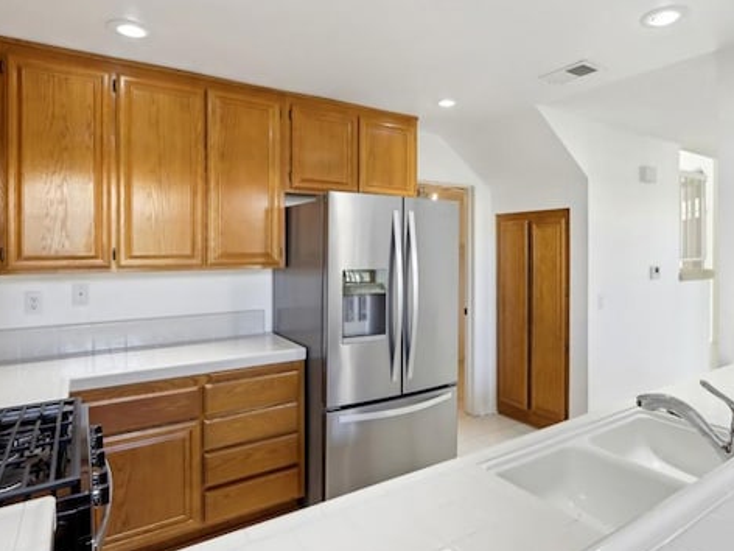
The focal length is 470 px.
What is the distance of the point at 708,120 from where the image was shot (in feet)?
10.0

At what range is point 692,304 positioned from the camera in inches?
157

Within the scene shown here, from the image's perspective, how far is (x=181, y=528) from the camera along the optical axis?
223 cm

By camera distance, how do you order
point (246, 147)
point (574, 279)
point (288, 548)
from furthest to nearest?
point (574, 279) > point (246, 147) > point (288, 548)

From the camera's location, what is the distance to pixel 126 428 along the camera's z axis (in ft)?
6.91

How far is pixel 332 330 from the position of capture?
2.34m

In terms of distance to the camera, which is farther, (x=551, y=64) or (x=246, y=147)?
(x=246, y=147)

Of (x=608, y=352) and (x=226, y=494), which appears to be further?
(x=608, y=352)

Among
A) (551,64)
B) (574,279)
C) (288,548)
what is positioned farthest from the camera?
(574,279)

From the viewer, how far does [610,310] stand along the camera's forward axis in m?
3.38

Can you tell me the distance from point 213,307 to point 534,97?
2.26 metres

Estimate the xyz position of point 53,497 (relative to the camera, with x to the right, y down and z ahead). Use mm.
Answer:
(-662, 473, 1090)

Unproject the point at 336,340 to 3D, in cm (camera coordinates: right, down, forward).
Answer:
(-14, 32, 235)

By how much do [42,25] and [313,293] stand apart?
1551 mm

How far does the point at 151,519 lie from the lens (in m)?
2.17

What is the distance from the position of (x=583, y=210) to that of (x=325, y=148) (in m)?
1.86

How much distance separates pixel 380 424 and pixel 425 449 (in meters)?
0.36

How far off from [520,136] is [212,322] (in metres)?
2.38

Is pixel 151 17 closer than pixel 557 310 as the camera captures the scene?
Yes

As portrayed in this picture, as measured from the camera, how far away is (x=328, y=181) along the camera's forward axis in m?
2.86

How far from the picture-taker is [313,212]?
2463 mm

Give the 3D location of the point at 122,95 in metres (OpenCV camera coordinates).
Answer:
(-1.14, -0.85, 2.34)

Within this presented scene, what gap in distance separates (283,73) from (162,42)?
561 millimetres
